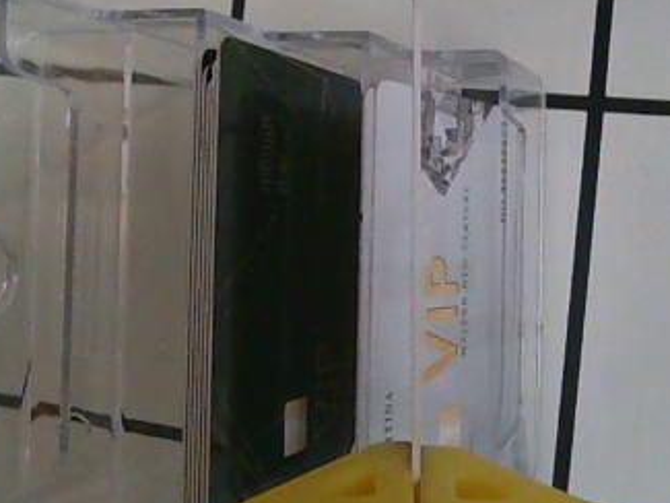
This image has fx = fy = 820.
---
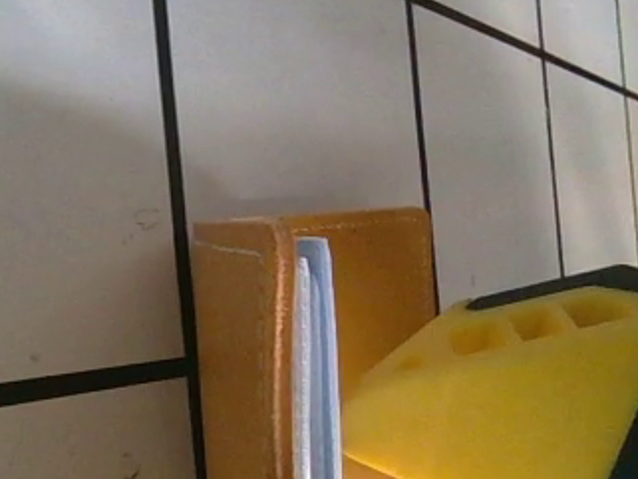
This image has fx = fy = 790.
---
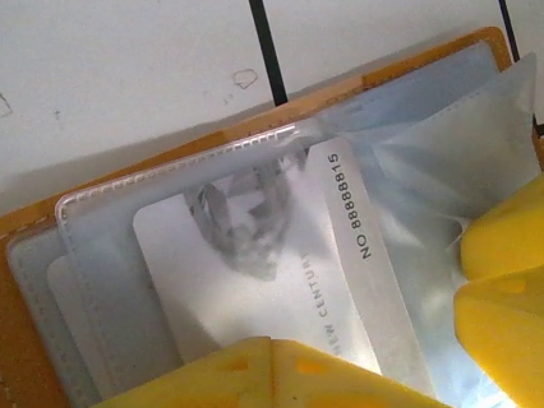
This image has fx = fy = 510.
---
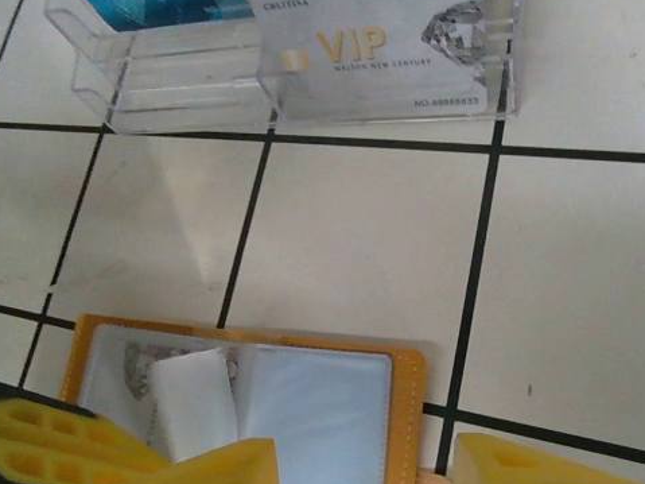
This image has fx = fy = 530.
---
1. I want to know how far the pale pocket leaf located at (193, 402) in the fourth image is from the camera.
The z-distance from the camera to the pale pocket leaf located at (193, 402) in the fourth image is 20.4 cm.
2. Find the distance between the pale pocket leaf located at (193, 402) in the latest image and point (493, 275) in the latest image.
A straight line from the pale pocket leaf located at (193, 402) in the latest image to point (493, 275) in the latest image would be 12.3 cm long.
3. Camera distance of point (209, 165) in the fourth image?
The photo places point (209, 165) in the fourth image at a depth of 25.1 cm.
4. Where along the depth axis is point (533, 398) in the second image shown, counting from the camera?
The depth of point (533, 398) in the second image shown is 15.0 cm.
